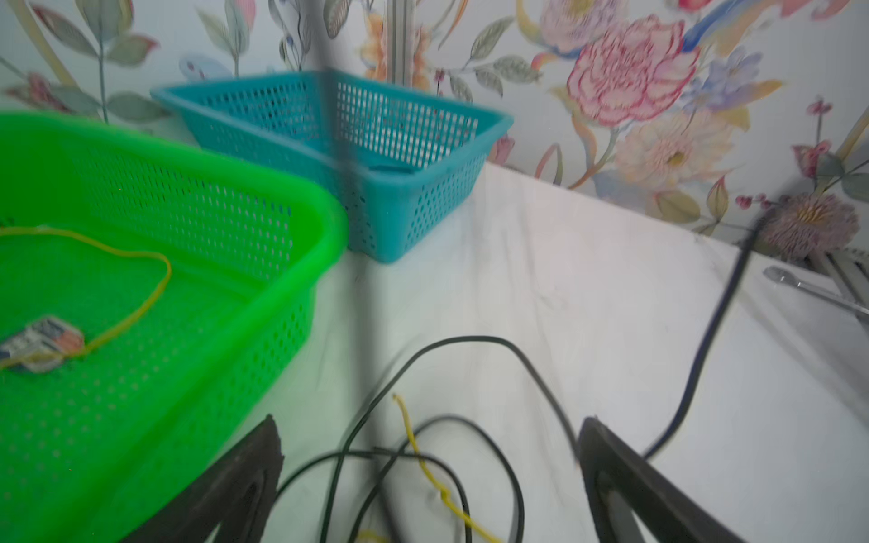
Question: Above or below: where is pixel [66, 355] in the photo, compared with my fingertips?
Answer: above

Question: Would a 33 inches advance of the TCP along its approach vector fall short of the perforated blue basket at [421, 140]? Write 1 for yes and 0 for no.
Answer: 0

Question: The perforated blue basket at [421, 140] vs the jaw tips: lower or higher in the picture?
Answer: higher

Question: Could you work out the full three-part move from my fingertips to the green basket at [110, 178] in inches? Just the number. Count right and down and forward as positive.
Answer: [-11.2, -1.2, 8.3]

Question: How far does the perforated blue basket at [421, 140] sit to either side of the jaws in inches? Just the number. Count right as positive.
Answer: -0.5

